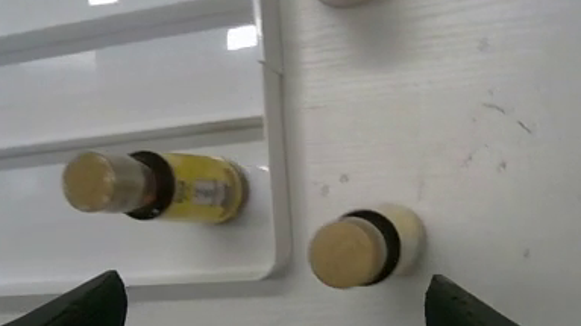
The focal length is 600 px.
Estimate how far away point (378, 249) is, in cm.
24.0
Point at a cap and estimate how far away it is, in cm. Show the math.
Position in the image: (348, 250)
Opposite edges: (310, 259), (385, 246)
Size in pixels = sqrt((385 - 310)^2 + (259 - 246)^2) = 76 px
True size ≈ 3.1 cm
Depth = focal length * true size / size in pixels = 600 * 3.1 / 76 = 24.5 cm
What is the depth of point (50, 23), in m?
0.446
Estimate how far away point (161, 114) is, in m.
0.423
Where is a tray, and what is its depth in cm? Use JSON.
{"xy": [105, 20], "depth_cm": 42.4}
